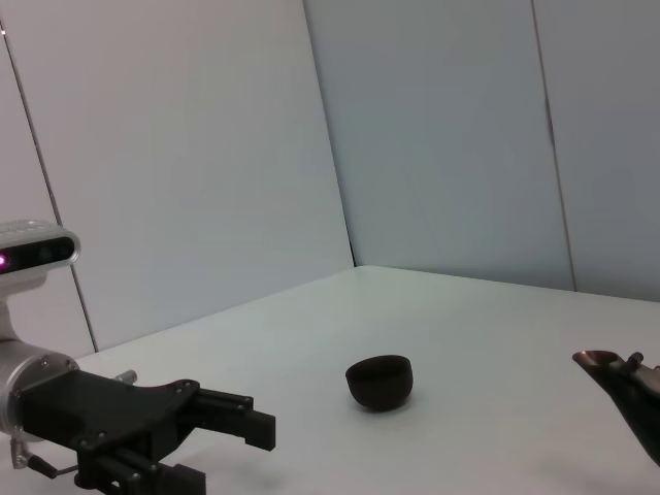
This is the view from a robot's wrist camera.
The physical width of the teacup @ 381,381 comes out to 0.049 m.
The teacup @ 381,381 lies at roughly 0.460 m from the camera.
